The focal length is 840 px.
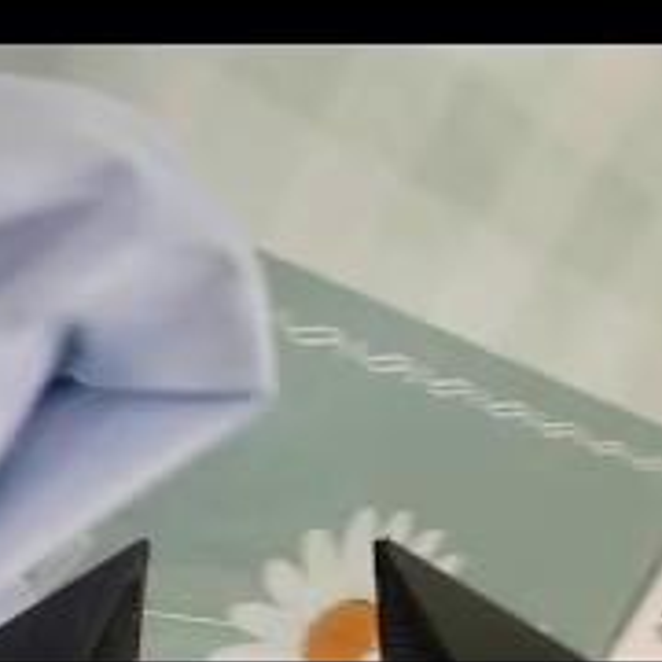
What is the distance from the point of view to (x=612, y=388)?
38.7 cm

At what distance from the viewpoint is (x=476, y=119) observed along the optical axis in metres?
0.301

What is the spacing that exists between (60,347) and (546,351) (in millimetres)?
202

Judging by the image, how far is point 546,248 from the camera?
1.110 feet

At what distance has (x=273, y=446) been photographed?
0.304 meters

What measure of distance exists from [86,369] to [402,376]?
0.403ft

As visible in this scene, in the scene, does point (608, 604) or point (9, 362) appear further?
point (608, 604)

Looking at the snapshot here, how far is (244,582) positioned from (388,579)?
0.150 metres

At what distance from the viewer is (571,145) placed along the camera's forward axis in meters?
0.327

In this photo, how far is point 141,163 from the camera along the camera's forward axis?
0.245 metres

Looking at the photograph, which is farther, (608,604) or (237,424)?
(608,604)

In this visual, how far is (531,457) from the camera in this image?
0.375 m

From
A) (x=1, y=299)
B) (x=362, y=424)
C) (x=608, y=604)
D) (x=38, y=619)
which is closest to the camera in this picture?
(x=38, y=619)

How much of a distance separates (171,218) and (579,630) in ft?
1.031

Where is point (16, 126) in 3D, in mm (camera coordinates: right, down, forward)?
(-84, -55, 224)

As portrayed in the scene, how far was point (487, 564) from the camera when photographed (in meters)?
0.383

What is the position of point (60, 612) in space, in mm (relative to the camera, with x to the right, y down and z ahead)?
(-47, 50, 142)

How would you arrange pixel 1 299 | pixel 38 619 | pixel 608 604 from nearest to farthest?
pixel 38 619
pixel 1 299
pixel 608 604

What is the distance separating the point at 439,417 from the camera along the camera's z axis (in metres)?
0.340

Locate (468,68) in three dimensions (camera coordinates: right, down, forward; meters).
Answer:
(0.045, -0.086, 0.292)

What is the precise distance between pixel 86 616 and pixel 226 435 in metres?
0.151

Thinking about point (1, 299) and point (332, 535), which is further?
point (332, 535)

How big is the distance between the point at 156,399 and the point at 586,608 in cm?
27.3
